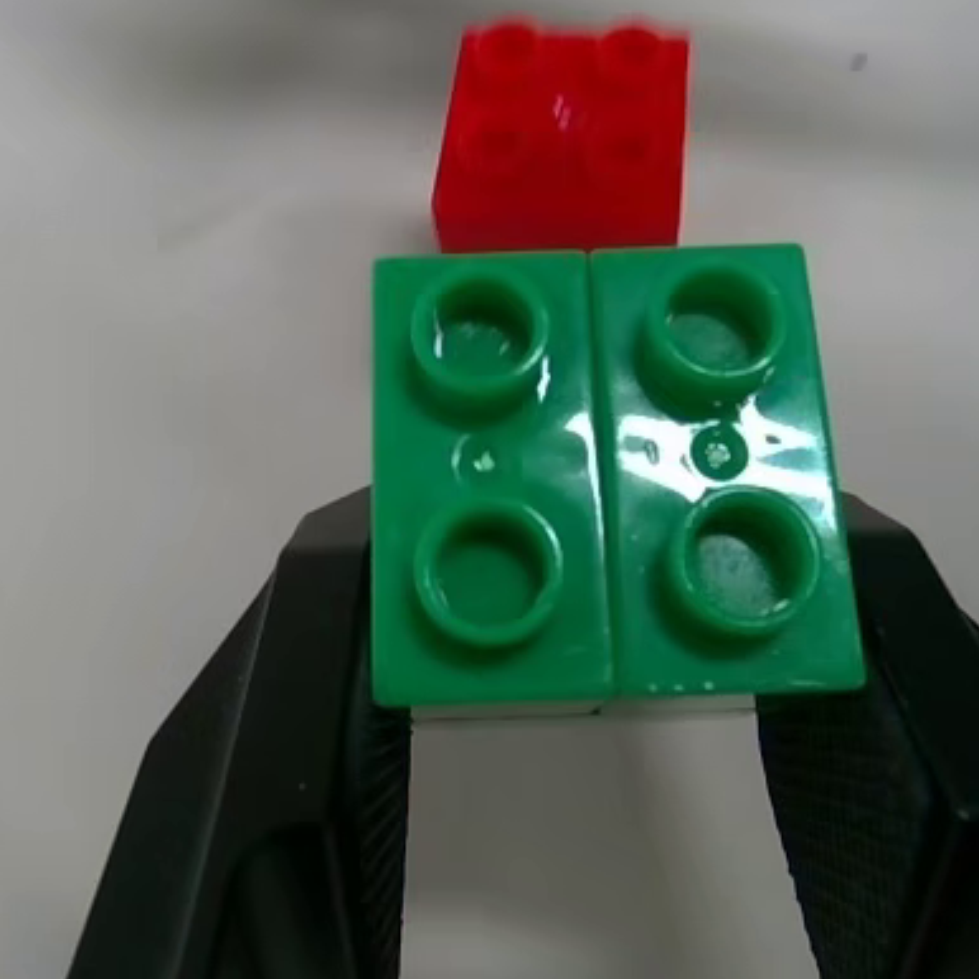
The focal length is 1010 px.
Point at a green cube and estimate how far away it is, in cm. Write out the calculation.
Position in the image: (490, 622)
Endpoints: (485, 260), (494, 714)
Apparent span = √((494 − 485)² + (714 − 260)²) = 454 px
Real span ≈ 3.3 cm
Depth = focal length × real span / apparent span = 1010 × 3.3 / 454 = 7.3 cm
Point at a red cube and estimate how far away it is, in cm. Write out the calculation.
Position in the image: (564, 140)
Endpoints: (444, 135), (682, 141)
Apparent span = √((682 − 444)² + (141 − 135)²) = 238 px
Real span ≈ 3.1 cm
Depth = focal length × real span / apparent span = 1010 × 3.1 / 238 = 13.2 cm
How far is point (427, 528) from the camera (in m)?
0.069
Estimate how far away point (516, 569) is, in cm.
7.1
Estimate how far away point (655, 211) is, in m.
0.127
